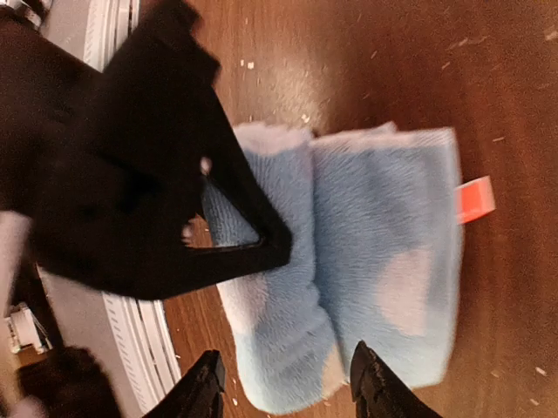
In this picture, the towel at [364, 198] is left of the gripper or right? right
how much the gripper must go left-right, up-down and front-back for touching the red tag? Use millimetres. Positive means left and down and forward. [-82, -47, 40]
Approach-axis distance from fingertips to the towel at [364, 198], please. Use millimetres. 43
